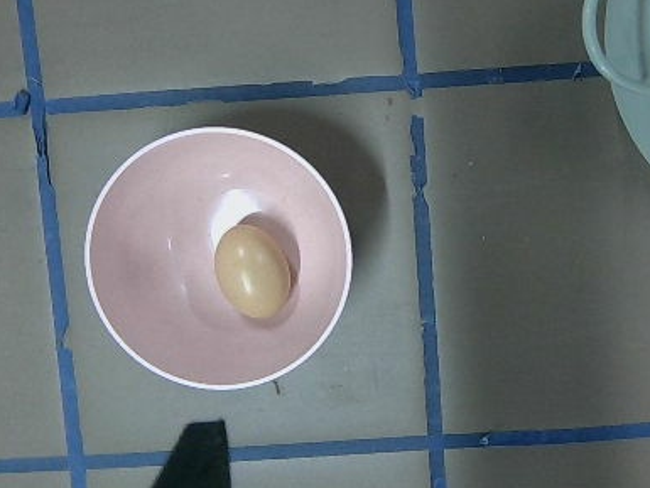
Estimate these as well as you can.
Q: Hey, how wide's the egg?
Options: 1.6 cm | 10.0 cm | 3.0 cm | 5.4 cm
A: 5.4 cm
